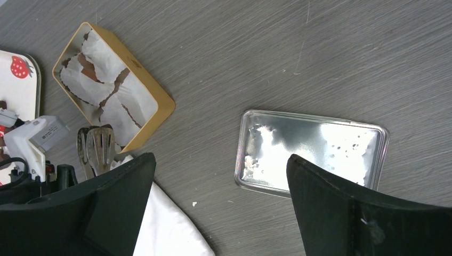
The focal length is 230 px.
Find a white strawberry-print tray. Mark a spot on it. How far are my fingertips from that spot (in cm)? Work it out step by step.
Where the fingertips would meet: at (218, 158), depth ≈ 14.9 cm
White strawberry-print tray: at (19, 69), depth ≈ 46.8 cm
Forward = object depth - fingertip depth = 46.8 - 14.9 = 31.9 cm
Right of the fingertips ≈ -41.5 cm
Down from the fingertips ≈ -14.5 cm
Total distance = sqrt(forward^2 + right^2 + down^2) = sqrt(31.9^2 + (-41.5)^2 + (-14.5)^2) = 54.3 cm
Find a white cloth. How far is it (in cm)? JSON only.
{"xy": [170, 237], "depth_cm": 38.9}
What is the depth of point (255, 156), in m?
0.353
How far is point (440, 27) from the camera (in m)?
0.270
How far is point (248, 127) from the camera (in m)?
0.350
